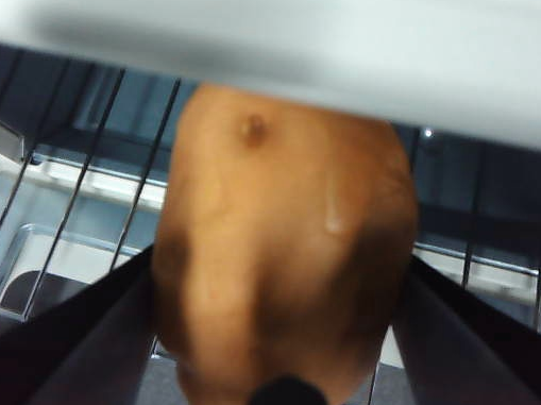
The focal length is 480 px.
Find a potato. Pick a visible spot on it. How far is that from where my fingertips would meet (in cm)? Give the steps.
Where the fingertips would meet: pixel (281, 253), depth ≈ 13.4 cm
Potato: pixel (286, 232), depth ≈ 8.7 cm
Ahead = object depth − fingertip depth = 8.7 − 13.4 = -4.7 cm
Right of the fingertips ≈ 0.1 cm
Down from the fingertips ≈ -1.3 cm
Total distance = √(ahead² + right² + down²) = √((-4.7)² + 0.1² + (-1.3)²) = 4.9 cm
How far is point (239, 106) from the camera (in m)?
0.09
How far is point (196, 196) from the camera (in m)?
0.09
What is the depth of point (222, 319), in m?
0.09
